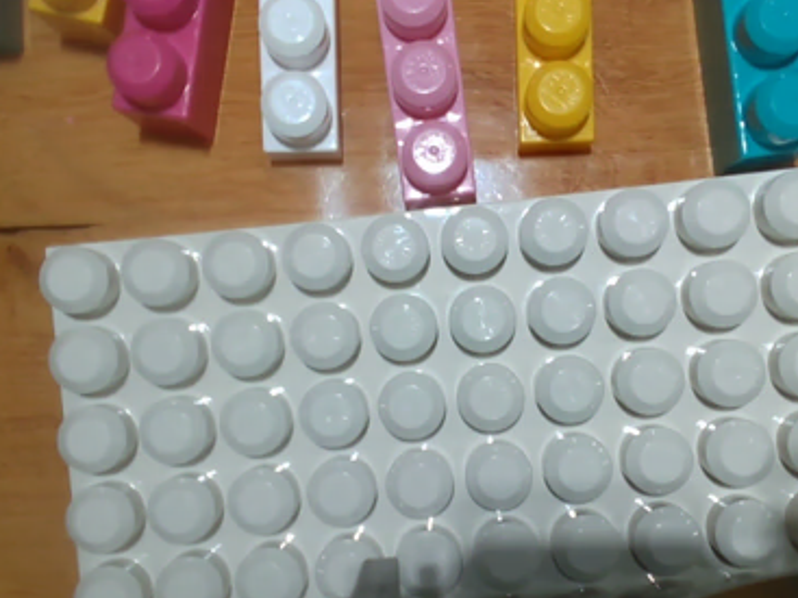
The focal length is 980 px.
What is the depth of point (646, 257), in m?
0.398
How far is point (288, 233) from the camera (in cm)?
40.0
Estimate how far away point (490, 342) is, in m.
0.394
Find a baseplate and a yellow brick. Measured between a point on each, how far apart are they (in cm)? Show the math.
Baseplate: at (290, 579), depth ≈ 38.4 cm
Yellow brick: at (551, 111), depth ≈ 38.8 cm
Offset in the image plane ≈ 21.0 cm
Depth offset = 38.8 − 38.4 = 0.4 cm
Straight-line distance = √(offset in the image plane² + depth offset²) = √(21.0² + 0.4²) = 21.0 cm
